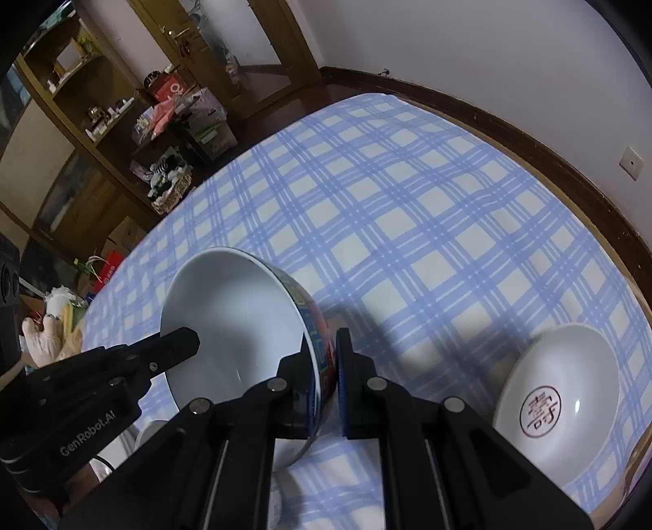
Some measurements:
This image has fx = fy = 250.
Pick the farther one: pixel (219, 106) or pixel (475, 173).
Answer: pixel (219, 106)
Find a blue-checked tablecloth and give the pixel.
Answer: (408, 212)
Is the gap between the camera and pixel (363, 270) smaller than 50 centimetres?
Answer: yes
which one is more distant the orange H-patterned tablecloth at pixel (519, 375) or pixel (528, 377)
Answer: not found
